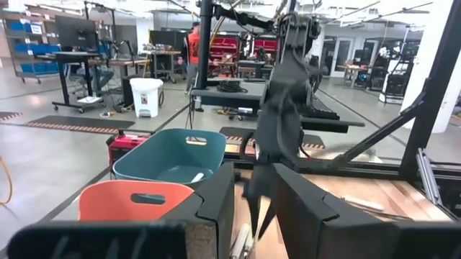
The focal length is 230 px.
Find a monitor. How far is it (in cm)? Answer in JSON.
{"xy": [77, 33], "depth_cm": 361.3}
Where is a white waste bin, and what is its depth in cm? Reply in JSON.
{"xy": [145, 85], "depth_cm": 362.3}
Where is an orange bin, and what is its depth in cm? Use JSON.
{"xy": [114, 200], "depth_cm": 38.8}
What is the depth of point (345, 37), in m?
5.42
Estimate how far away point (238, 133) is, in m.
3.35
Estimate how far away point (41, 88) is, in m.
5.00
